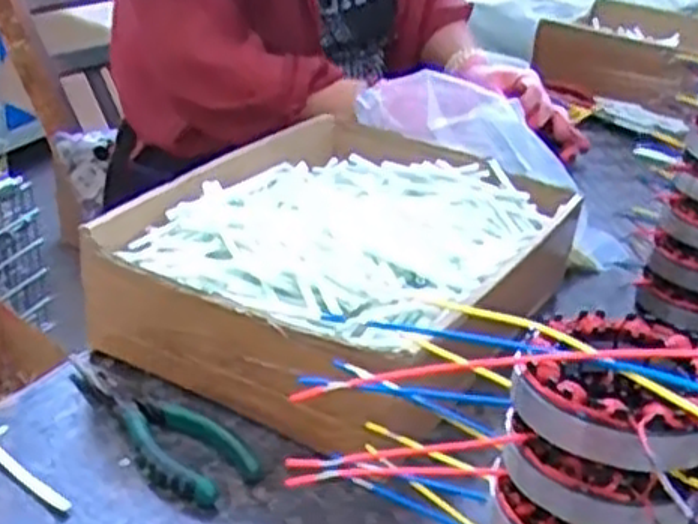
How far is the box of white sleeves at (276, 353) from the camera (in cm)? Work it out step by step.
Edges: (80, 269), (566, 269)
Real span ≈ 35.4 cm
Span in the image = 566 - 80 = 486 px
Focal length ≈ 950 px
Distance = focal length × real span / span in the image = 950 × 35.4 / 486 = 69.2 cm
